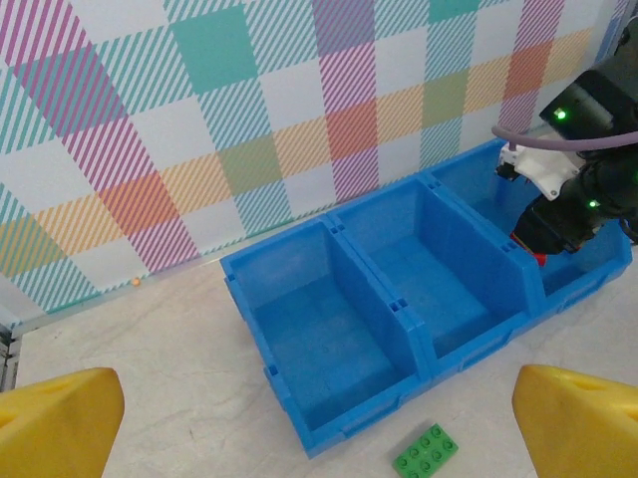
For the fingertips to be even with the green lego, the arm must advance 196 mm.
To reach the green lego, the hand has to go right.
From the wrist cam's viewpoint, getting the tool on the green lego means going down.
